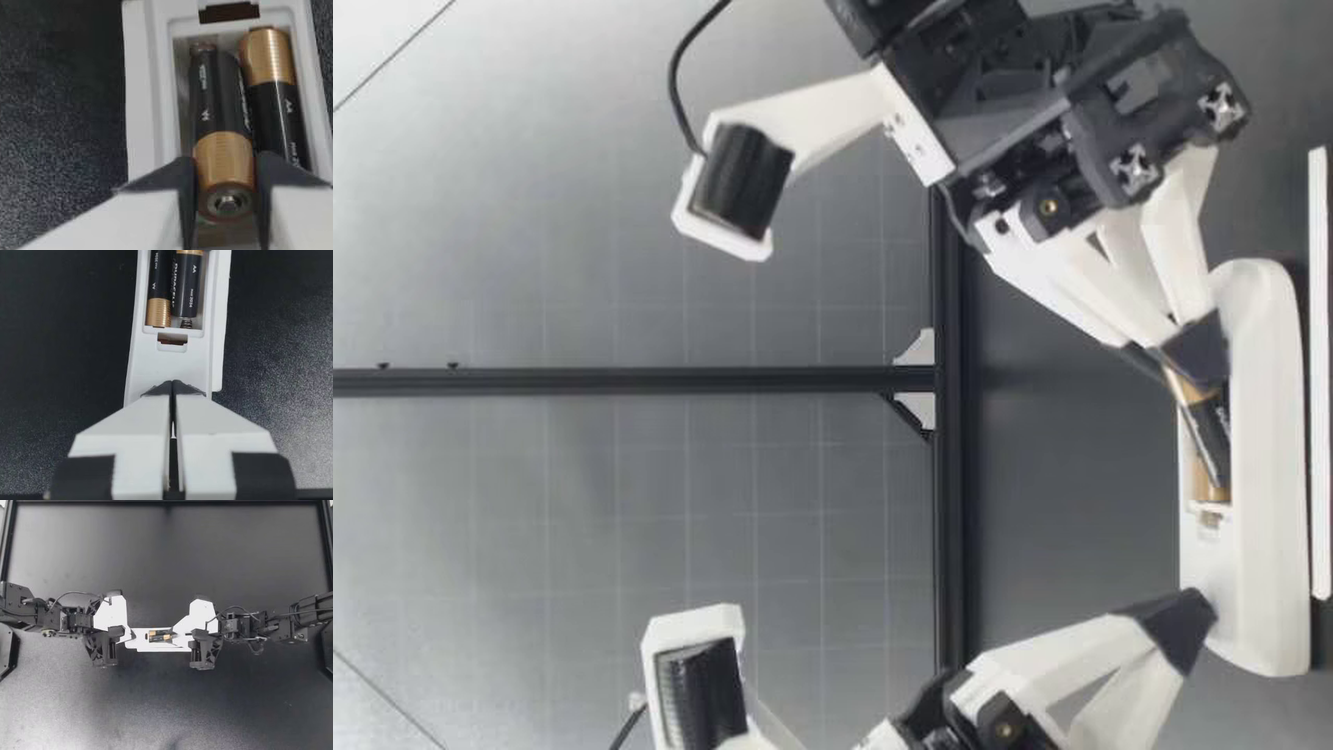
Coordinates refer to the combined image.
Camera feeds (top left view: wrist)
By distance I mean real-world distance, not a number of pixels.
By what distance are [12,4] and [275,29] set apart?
0.281 feet

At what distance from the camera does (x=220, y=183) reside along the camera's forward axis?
0.413 ft

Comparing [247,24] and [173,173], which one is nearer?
[173,173]

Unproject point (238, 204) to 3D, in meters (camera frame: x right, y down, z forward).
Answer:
(0.013, 0.014, 0.129)

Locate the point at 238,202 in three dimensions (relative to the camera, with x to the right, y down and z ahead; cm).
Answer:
(1.3, 1.4, 12.9)

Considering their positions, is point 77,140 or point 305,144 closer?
point 305,144

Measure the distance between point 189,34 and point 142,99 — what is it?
0.028 metres

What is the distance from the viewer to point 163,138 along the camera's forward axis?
171mm

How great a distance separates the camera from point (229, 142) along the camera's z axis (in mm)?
135

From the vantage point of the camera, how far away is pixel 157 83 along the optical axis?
18.0 centimetres

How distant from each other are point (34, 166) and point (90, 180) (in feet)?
0.054

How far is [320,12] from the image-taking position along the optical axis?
0.214 metres

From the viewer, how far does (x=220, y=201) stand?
12.9 centimetres

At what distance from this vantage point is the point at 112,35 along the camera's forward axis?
0.217 meters

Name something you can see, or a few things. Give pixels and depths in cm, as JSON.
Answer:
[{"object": "battery", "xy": [225, 162], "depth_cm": 13.0}]

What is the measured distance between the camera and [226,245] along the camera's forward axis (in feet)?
0.514

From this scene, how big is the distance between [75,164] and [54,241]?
0.386ft

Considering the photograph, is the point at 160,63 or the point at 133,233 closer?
the point at 133,233
